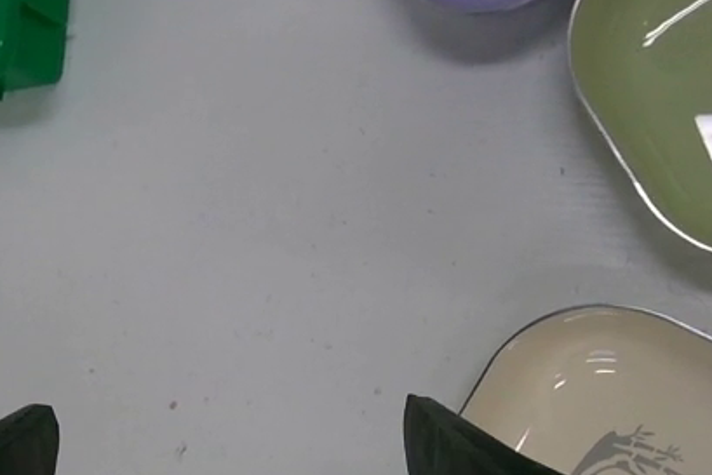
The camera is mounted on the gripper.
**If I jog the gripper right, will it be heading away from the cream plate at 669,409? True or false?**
false

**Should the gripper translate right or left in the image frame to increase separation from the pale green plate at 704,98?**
left

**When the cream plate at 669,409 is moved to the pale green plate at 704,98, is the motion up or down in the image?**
up

